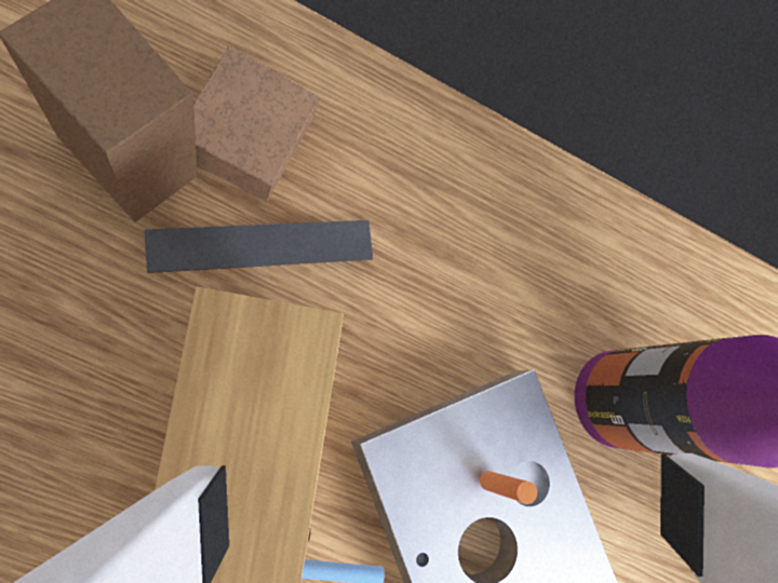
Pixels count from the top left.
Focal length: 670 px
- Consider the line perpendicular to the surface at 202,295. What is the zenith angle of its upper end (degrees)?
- 0 degrees
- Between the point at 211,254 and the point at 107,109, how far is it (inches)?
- 5.3 inches
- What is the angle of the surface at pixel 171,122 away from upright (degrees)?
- 0 degrees
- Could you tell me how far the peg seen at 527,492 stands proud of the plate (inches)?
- 2.1 inches
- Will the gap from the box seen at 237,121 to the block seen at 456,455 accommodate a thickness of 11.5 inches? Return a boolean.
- False
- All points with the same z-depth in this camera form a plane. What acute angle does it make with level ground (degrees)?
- 17 degrees
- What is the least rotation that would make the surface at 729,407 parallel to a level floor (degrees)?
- 61 degrees
